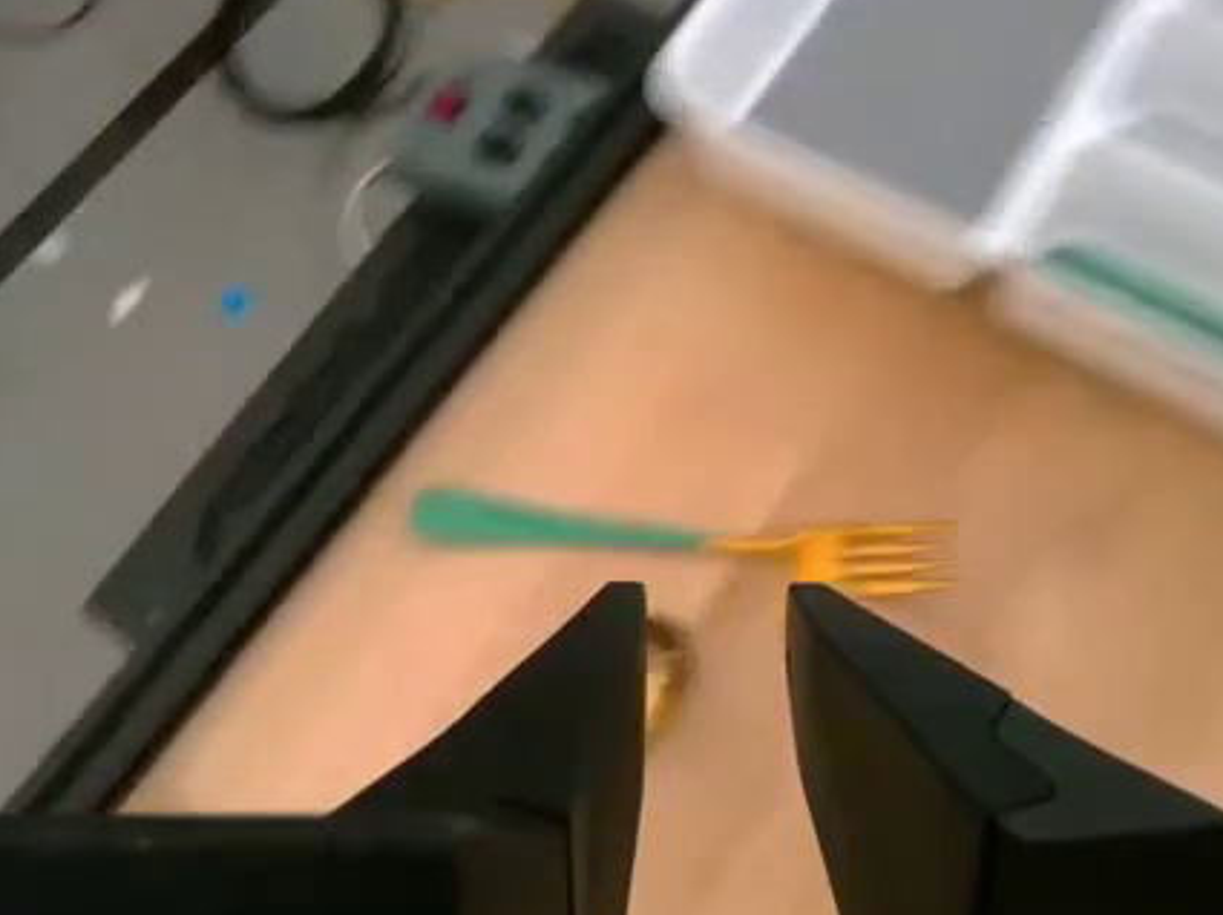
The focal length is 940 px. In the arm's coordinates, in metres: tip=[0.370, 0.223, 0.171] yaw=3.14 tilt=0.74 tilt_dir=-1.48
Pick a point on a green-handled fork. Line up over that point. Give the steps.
Green-handled fork: at (694, 536)
Going straight down, the gripper lands at: (735, 754)
Error right in the picture ≈ -0.009 m
Error up in the picture ≈ 0.066 m
Picture right, in the arm's axes = (cos(yaw), sin(yaw)) = (cos(3.14), sin(3.14)) = (-1.000, 0.002)
Picture up, in the arm's axes = (-sin(yaw), cos(yaw)) = (-0.002, -1.000)
Move = error right * picture right + error up * picture up = -0.009 * (-1.000, 0.002) + 0.066 * (-0.002, -1.000) = (0.009, -0.066) m
Goal = tip + move = (0.370, 0.223) + (0.009, -0.066) = (0.379, 0.157) m
Length of the move = sqrt(0.009^2 + (-0.066)^2) = 0.067 m
Lined up already (within 0.02 m)? 0.067 >= 0.02, so no
